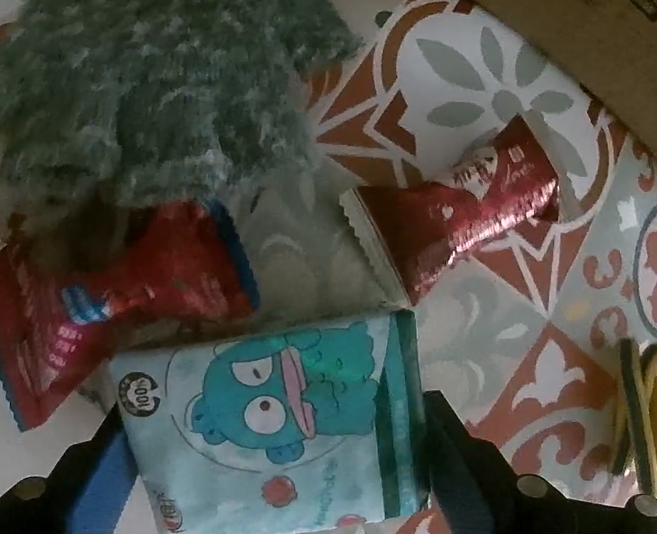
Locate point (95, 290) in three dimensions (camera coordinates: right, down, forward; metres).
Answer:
(-0.052, 0.005, 0.088)

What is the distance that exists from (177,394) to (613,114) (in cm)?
16.8

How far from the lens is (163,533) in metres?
0.09

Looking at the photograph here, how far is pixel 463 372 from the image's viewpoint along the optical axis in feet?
0.41

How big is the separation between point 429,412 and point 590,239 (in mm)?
82

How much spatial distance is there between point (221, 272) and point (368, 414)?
46mm

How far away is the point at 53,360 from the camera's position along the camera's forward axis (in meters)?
0.09

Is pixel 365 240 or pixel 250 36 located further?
pixel 365 240

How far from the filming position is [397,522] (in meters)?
0.12

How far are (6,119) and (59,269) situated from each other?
0.04m

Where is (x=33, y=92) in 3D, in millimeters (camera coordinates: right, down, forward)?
(-56, -35, 66)

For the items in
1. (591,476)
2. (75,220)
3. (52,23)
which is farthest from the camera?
(591,476)

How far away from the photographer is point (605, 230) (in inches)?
5.07

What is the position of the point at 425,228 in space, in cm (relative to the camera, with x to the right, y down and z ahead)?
(2.4, -1.0, 10.7)

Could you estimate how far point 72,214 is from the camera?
112 mm

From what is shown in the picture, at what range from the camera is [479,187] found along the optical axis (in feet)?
0.35

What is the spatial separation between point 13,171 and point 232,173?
0.04 meters

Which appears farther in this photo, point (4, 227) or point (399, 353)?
point (4, 227)

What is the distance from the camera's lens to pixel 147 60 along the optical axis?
0.260 ft

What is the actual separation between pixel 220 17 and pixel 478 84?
8.1cm

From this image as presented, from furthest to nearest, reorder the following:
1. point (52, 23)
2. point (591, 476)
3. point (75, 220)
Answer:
point (591, 476), point (75, 220), point (52, 23)

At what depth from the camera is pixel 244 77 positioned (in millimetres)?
88
